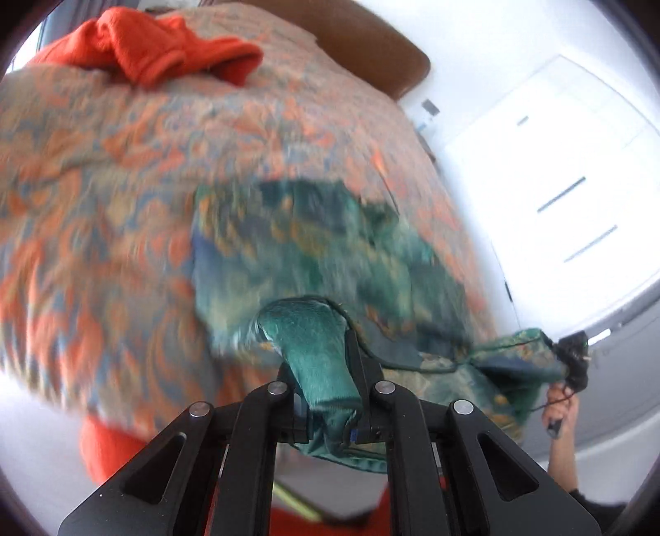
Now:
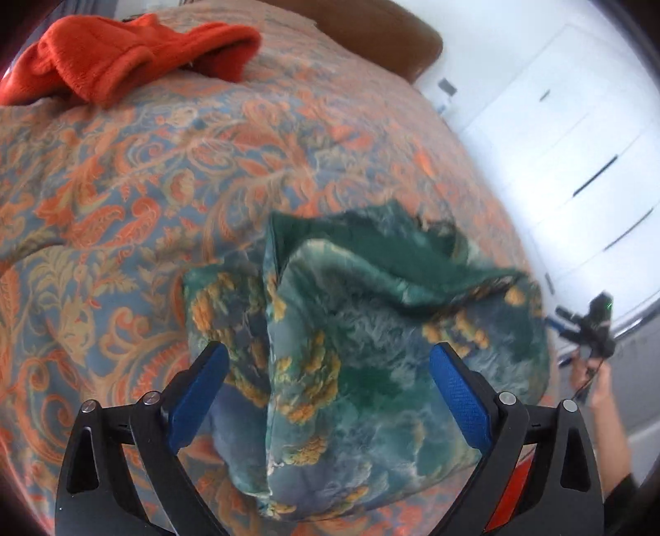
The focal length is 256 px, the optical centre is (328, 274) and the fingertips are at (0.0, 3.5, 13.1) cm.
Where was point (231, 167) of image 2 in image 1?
[230, 143]
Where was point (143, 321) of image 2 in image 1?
[167, 208]
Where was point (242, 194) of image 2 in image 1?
[234, 159]
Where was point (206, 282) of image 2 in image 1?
[209, 194]
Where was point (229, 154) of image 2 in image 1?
[230, 135]
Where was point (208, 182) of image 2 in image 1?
[216, 148]
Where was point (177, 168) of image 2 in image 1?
[198, 138]
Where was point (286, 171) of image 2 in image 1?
[265, 152]
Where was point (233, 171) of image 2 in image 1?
[231, 145]
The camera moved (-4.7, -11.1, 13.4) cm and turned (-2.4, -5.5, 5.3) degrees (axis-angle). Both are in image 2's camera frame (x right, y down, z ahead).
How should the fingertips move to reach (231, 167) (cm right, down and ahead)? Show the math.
In image 1: (230, 143)
Lens distortion: too large to triangulate
Estimated depth ≈ 25.4 cm
Right of the camera ≈ -10.9 cm
Down from the camera ≈ -12.0 cm
From the fingertips = (right, down, depth) - fingertips = (-10.9, -12.0, 25.4) - (0.0, 3.5, 13.1) = (-10.9, -15.5, 12.3) cm
Would closing now pinch that exact spot? no
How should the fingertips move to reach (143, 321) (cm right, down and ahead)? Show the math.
In image 1: (167, 208)
Lens distortion: too large to triangulate
Estimated depth ≈ 15.3 cm
Right of the camera ≈ -13.9 cm
Down from the camera ≈ 3.5 cm
From the fingertips = (right, down, depth) - fingertips = (-13.9, 3.5, 15.3) - (0.0, 3.5, 13.1) = (-13.9, 0.0, 2.2) cm
Would closing now pinch that exact spot? no
